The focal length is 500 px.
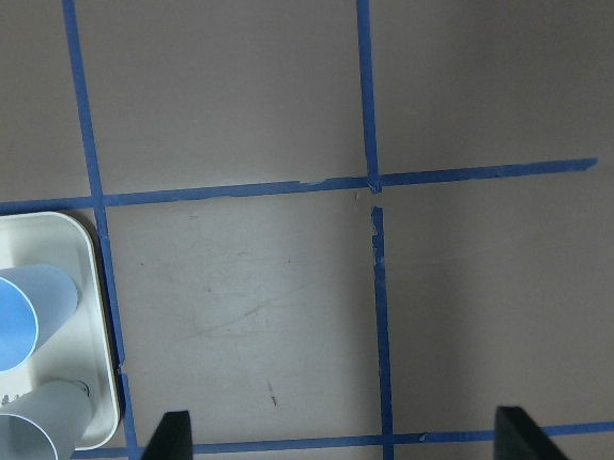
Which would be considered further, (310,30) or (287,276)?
(287,276)

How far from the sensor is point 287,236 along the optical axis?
1.420ft

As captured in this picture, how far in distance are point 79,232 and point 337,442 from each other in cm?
30.1

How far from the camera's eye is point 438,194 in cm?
42.5

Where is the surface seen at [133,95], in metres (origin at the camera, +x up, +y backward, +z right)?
(0.113, -0.417, -0.146)

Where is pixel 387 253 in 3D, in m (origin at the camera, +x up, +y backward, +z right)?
(-0.020, -0.433, 0.070)

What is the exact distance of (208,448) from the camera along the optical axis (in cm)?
46.4

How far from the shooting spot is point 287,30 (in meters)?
0.407

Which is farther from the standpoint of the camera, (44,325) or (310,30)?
(310,30)

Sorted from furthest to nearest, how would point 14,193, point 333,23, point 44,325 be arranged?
point 14,193, point 333,23, point 44,325

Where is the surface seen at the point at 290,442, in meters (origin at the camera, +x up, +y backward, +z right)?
(-0.200, -0.461, -0.016)

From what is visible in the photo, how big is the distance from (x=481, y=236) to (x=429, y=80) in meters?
0.139

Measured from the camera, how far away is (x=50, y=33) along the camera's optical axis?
41.1 cm

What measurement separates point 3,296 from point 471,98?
0.426 meters

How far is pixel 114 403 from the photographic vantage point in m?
0.443

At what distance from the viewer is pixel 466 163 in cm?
42.1

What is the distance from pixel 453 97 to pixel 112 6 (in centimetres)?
28.8

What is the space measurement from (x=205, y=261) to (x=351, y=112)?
0.179m

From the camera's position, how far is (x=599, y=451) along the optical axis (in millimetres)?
457

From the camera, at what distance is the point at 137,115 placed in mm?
420

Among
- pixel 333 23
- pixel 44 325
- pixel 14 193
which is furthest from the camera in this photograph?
pixel 14 193

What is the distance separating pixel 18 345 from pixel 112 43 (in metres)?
0.261
